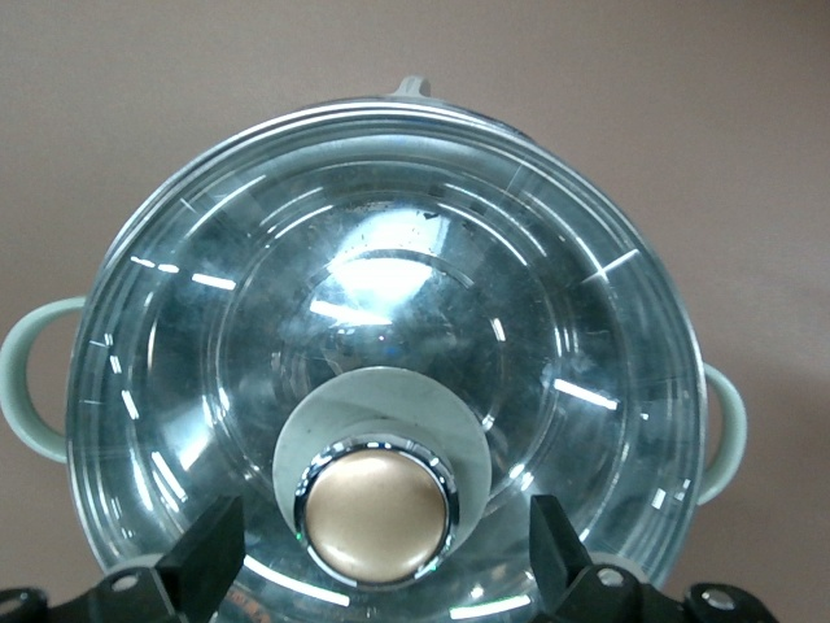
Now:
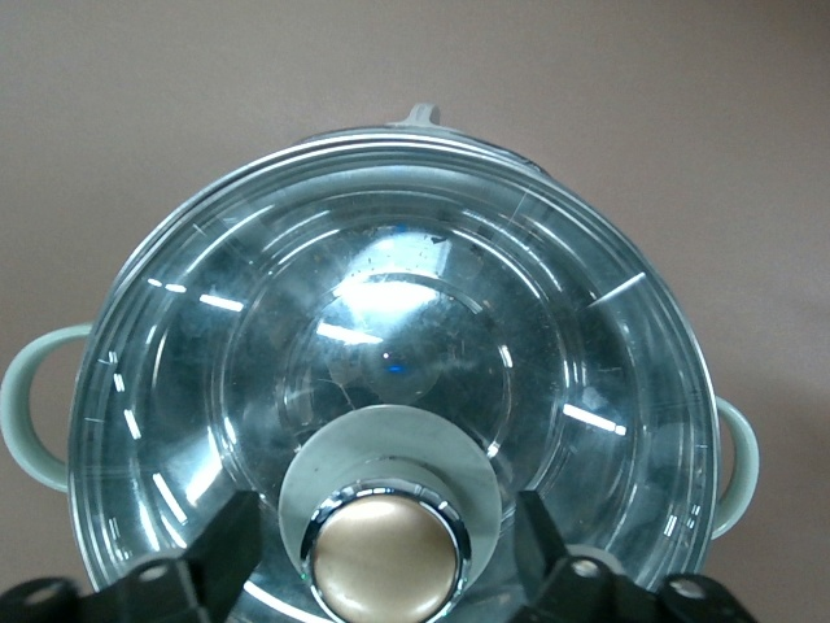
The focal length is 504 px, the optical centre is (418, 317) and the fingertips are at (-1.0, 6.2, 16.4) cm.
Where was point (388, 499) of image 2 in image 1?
[378, 454]
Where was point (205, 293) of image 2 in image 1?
[197, 272]
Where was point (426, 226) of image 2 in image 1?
[418, 202]
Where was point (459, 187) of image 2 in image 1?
[452, 158]
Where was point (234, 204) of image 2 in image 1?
[222, 176]
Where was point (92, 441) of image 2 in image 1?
[89, 423]
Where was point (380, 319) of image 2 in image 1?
[373, 296]
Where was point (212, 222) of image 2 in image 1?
[200, 196]
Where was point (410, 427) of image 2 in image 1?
[401, 388]
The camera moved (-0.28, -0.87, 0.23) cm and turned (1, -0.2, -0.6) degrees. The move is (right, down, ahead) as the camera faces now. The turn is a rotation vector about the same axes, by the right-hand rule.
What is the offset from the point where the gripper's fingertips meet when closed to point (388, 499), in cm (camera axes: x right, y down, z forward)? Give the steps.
Same point in image 1: (378, 454)
Lens distortion: small
With the camera's turn undone = (378, 454) rotated by (-1, 0.2, 0.6) degrees = (378, 463)
Shift in y = 463 - 499 = -36 px
Pixels from centre = 463 - 317 = 146 px
Depth = (focal length * move down - pixels from centre * move ahead) / shift = (504 * (-0.87) - 146 * 0.23) / (-36) = (-438.48 - 33.58) / (-36) = -472.06 / (-36) = 13.1 cm
Right of the camera = (x - centre x) * depth / focal length = (388 - 418) * 13.1 / 504 = -0.8 cm
Down from the camera = (y - centre y) * depth / focal length = (499 - 317) * 13.1 / 504 = 4.7 cm
Offset = (right, down, depth) - fingertips = (-0.8, 4.7, 13.1) - (-1.0, 6.2, 16.4) = (0.2, -1.5, -3.3) cm
Would closing now pinch that exact spot? maybe
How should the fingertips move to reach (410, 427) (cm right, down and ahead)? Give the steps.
Same point in image 1: (401, 388)
Lens distortion: small
With the camera's turn undone = (401, 388) rotated by (-1, 0.2, 0.6) degrees = (402, 397)
Shift in y = 397 - 427 = -30 px
Pixels from centre = 397 - 317 = 80 px
Depth = (focal length * move down - pixels from centre * move ahead) / shift = (504 * (-0.87) - 80 * 0.23) / (-30) = (-438.48 - 18.4) / (-30) = -456.88 / (-30) = 15.2 cm
Right of the camera = (x - centre x) * depth / focal length = (410 - 418) * 15.2 / 504 = -0.2 cm
Down from the camera = (y - centre y) * depth / focal length = (427 - 317) * 15.2 / 504 = 3.3 cm
Offset = (right, down, depth) - fingertips = (-0.2, 3.3, 15.2) - (-1.0, 6.2, 16.4) = (0.8, -2.9, -1.2) cm
Would closing now pinch that exact spot? no
